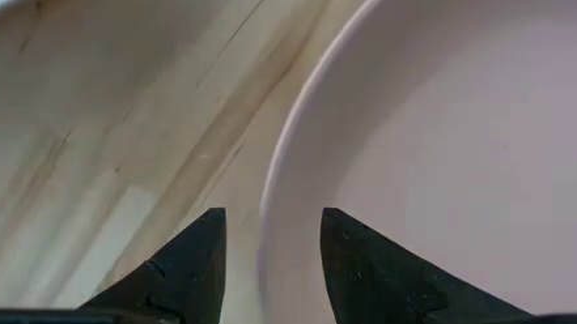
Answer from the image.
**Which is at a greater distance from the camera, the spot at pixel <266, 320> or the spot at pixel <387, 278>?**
spot at pixel <266, 320>

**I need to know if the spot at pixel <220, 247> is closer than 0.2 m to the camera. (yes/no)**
yes

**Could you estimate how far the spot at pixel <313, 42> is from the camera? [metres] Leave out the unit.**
0.134

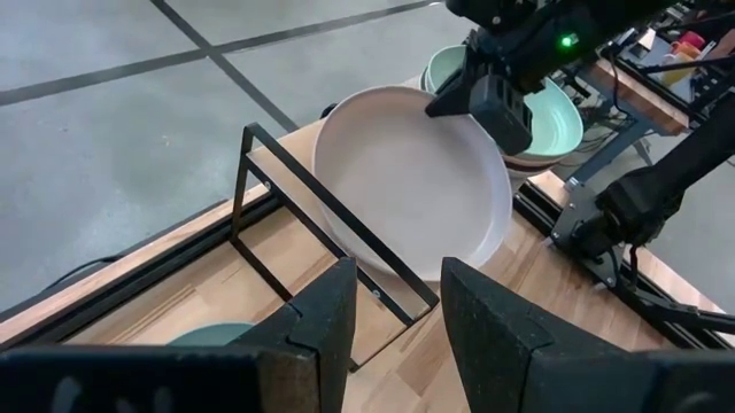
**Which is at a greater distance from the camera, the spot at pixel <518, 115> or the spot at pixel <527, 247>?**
spot at pixel <527, 247>

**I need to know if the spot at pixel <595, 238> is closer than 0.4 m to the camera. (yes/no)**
no

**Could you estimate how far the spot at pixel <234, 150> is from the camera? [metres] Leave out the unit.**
1.623

